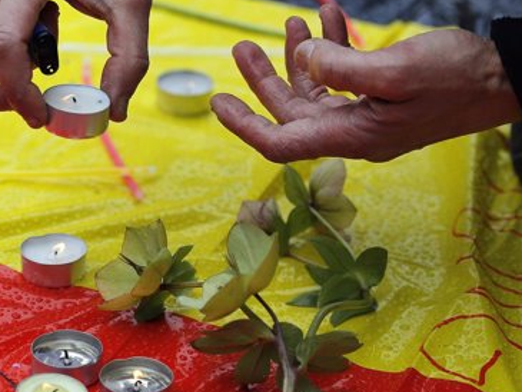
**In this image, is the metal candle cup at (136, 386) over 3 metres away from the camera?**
No

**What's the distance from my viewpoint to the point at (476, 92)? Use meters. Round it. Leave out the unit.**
1.1

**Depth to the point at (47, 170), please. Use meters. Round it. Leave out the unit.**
1.3

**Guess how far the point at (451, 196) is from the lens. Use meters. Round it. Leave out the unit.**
1.3

